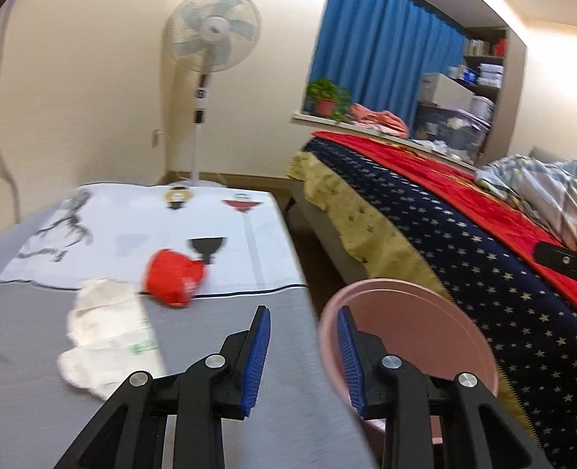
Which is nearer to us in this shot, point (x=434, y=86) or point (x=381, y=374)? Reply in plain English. Should be point (x=381, y=374).
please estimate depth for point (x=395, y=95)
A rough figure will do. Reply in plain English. About 7ft from the camera.
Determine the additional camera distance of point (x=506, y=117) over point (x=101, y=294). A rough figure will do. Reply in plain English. Depth difference is 5ft.
